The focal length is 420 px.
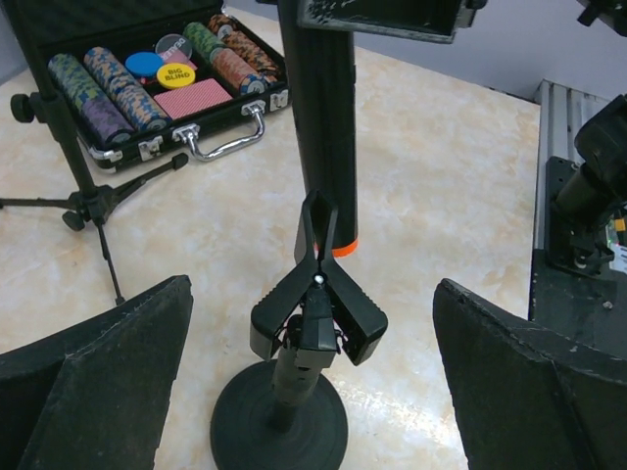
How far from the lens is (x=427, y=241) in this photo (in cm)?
48.3

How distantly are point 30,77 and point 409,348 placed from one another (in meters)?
0.595

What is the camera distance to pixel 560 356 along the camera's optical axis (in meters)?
0.081

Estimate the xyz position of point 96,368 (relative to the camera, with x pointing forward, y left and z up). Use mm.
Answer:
(86, 45, -27)

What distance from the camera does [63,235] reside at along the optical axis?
16.68 inches

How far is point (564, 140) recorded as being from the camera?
635 mm

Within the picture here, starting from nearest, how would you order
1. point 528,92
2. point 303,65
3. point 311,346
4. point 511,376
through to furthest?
point 511,376, point 311,346, point 303,65, point 528,92

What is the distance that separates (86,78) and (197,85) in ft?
0.437

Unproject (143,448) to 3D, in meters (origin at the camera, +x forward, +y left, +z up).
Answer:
(0.110, 0.045, -0.056)

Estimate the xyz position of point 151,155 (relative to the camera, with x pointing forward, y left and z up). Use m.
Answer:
(0.481, 0.186, 0.091)

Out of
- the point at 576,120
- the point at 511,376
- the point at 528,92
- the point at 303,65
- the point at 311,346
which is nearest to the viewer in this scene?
the point at 511,376

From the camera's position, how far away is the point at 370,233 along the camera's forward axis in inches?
18.91

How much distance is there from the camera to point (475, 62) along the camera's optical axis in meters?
0.735

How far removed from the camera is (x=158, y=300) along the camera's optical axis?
12.0 cm

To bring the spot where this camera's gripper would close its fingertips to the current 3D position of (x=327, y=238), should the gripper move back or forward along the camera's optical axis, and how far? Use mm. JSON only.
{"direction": "forward", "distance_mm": 29}

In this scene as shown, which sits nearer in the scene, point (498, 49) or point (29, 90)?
point (29, 90)

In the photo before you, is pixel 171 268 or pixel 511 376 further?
pixel 171 268

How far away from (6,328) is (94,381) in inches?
14.08

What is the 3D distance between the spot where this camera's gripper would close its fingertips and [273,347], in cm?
2.7

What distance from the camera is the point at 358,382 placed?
376 millimetres

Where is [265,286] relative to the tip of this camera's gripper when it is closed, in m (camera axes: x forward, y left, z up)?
(0.272, 0.045, -0.032)

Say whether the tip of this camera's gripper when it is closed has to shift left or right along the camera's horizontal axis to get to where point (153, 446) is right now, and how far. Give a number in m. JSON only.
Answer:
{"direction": "left", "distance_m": 0.042}

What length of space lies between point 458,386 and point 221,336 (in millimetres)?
294

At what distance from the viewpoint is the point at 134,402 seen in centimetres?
10.4

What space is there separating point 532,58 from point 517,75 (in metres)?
0.036

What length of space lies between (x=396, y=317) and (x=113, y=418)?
35.2 cm

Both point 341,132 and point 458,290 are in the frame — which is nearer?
point 458,290
